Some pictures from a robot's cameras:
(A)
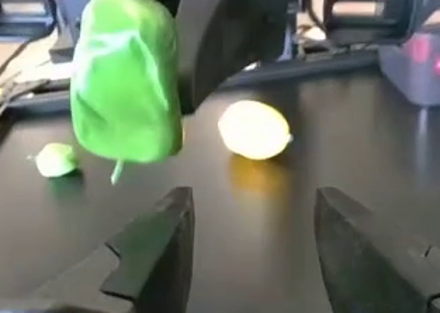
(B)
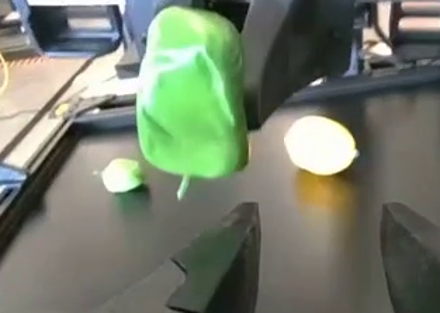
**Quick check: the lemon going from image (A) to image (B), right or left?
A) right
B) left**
A

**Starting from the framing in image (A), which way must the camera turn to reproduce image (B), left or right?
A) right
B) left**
B

